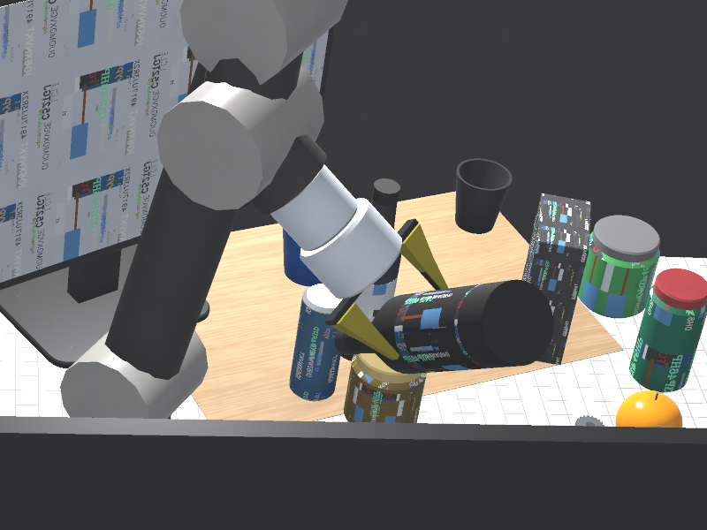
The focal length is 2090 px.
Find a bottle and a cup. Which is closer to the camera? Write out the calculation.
Bottle: pixel (462, 328), depth ~ 184.3 cm
Cup: pixel (480, 194), depth ~ 265.4 cm
Comparison: 184.3 < 265.4
Closer to the camera: bottle
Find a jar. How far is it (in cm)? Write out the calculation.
Location: (670, 330)
Endpoints: (654, 390), (687, 269)
Size in pixels = sqrt((687 - 654)**2 + (390 - 269)**2) = 125 px
Real size ~ 15.0 cm
Depth = focal length * real size / size in pixels = 2090 * 15.0 / 125 = 250.8 cm
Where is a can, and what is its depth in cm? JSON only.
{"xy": [315, 347], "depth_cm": 233.3}
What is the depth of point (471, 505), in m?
1.745
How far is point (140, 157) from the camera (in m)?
2.372
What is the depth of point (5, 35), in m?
2.145
